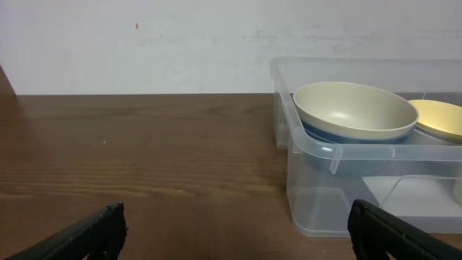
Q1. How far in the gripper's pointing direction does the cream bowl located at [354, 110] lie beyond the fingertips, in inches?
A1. 11.9 in

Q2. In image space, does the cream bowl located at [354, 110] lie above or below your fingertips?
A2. above

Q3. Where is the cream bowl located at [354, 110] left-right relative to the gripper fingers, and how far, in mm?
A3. 207 mm to the right

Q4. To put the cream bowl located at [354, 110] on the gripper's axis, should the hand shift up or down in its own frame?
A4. down

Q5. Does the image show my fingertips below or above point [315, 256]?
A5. above

